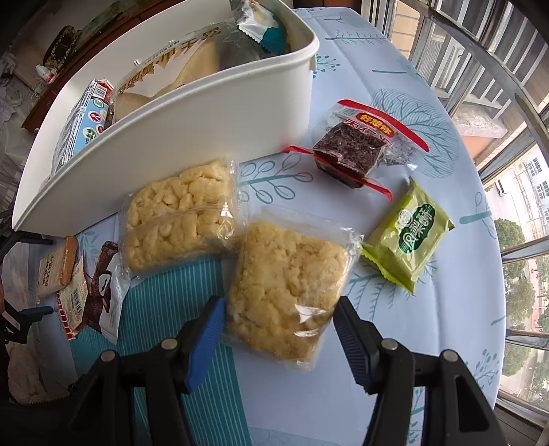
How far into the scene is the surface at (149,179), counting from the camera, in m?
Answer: about 0.137 m
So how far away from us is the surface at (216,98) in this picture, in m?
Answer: about 0.089 m
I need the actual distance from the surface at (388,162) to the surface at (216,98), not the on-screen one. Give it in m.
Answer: about 0.113 m
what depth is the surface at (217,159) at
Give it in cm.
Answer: about 13.9 cm
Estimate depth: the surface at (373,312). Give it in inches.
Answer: about 4.8 in
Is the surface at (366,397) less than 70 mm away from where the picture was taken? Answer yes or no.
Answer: no
